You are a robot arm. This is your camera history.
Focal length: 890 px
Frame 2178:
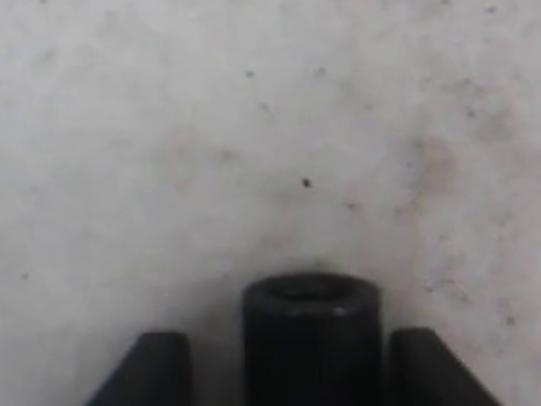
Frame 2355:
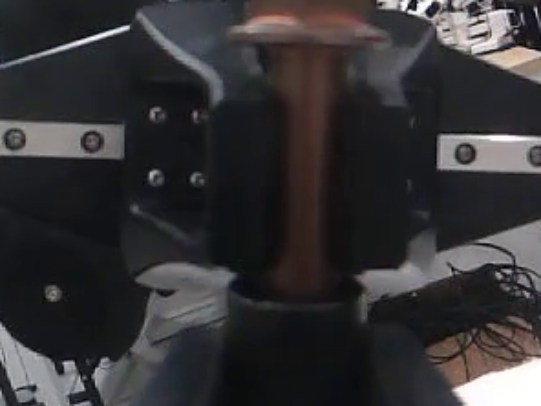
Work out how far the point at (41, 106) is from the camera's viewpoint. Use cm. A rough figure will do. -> roughly 18 cm
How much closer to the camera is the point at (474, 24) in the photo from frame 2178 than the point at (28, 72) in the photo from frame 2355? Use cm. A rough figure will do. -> 6 cm
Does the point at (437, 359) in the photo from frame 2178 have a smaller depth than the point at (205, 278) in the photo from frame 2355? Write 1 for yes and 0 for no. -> 1
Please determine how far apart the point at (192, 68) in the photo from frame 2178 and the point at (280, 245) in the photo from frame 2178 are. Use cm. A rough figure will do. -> roughly 3 cm
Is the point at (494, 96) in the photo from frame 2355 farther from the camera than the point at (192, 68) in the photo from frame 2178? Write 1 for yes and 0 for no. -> 1
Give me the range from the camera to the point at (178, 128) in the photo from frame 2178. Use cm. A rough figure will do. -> roughly 12 cm
